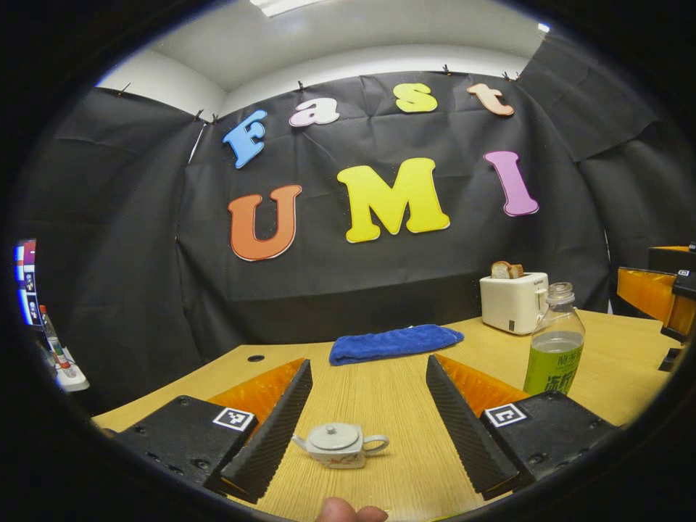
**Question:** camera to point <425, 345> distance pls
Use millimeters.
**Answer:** 481 mm

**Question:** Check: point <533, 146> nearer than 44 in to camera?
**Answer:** yes

